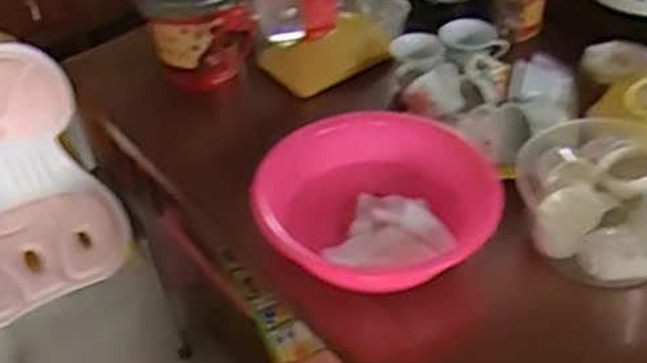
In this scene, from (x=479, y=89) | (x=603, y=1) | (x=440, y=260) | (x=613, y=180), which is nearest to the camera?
(x=440, y=260)

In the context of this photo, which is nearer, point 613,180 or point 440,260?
point 440,260

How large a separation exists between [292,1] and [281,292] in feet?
1.498

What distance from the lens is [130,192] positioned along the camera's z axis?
1484 millimetres

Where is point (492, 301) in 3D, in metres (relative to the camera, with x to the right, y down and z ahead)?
(0.241, 0.172, 1.189)

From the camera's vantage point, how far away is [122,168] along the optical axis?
1458 millimetres

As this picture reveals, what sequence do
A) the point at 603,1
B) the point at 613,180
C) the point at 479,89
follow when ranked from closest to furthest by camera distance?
the point at 613,180 → the point at 479,89 → the point at 603,1

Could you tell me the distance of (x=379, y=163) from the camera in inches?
46.86

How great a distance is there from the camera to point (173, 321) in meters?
1.623

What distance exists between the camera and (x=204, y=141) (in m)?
1.475

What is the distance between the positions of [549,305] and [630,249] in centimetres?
14.2

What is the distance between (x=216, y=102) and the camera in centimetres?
142.9

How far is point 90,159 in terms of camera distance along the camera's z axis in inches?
59.06

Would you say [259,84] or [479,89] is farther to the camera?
[259,84]

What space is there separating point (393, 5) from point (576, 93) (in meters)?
0.341

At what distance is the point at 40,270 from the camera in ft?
4.478

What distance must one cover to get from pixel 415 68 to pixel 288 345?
0.504 m

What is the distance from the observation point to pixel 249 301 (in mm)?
1226

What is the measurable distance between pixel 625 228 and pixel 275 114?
0.630 meters

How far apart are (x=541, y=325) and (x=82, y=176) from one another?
0.865 meters

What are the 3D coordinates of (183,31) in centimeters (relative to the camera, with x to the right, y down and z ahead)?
(-22.5, -24.2, 132.1)

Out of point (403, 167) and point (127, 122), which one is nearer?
point (403, 167)

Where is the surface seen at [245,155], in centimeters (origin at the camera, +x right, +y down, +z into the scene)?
(-14.2, -4.7, 149.3)
